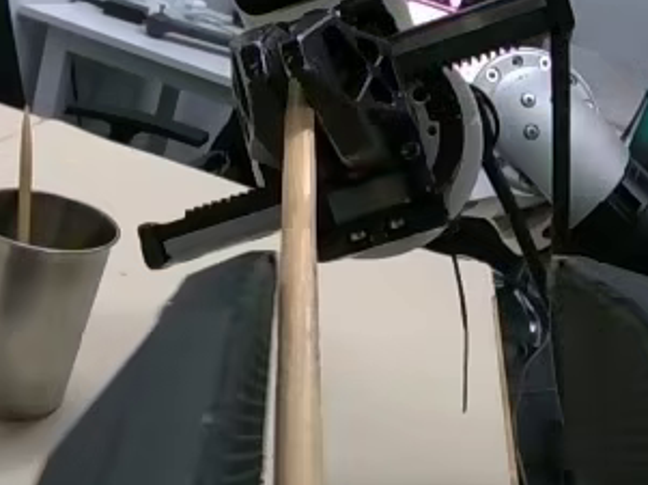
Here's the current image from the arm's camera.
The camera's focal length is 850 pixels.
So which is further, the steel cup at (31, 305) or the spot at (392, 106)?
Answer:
The steel cup at (31, 305), it's more distant.
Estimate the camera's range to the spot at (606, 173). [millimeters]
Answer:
The depth is 332 millimeters.
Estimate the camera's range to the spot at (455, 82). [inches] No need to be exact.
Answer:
9 inches.
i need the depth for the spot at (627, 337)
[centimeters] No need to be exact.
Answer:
Looks like 8 centimeters.
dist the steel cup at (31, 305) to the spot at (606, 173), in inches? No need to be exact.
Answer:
~9 inches
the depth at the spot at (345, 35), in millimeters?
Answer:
It's roughly 191 millimeters from the lens.
